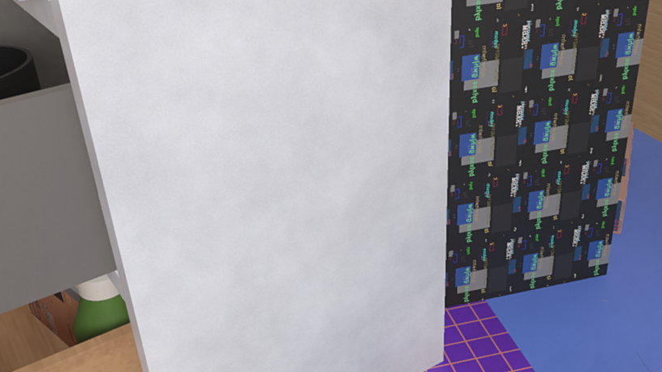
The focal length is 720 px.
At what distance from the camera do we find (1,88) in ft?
1.405

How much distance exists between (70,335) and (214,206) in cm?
23.5

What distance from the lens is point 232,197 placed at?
14.97 inches

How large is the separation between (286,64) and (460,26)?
167mm

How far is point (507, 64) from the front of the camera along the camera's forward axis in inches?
19.98

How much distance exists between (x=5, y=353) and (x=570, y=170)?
463 millimetres

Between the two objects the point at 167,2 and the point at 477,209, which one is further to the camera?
the point at 477,209

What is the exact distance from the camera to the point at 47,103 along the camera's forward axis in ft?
1.097

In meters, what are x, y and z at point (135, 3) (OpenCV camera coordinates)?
(-0.085, -0.080, 0.313)

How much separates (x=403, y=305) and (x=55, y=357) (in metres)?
0.226

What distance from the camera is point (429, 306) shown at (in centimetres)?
51.1

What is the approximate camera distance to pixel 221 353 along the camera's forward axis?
1.372 ft

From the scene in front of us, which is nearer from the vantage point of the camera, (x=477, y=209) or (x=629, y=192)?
(x=477, y=209)

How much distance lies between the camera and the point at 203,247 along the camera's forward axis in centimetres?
38.2

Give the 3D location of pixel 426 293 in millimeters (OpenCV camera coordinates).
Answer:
(67, 75, 504)

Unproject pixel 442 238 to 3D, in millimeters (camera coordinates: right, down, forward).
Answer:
(76, 36, 491)

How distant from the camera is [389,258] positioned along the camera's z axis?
1.535 feet

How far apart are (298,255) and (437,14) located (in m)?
0.161

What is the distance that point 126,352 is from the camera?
41.2cm

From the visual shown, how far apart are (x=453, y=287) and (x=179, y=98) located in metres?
0.329

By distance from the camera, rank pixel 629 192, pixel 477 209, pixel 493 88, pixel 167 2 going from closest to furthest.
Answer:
pixel 167 2 < pixel 493 88 < pixel 477 209 < pixel 629 192

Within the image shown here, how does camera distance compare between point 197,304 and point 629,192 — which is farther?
point 629,192

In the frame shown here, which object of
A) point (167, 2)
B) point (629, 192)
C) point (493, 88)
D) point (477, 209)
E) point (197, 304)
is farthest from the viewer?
point (629, 192)
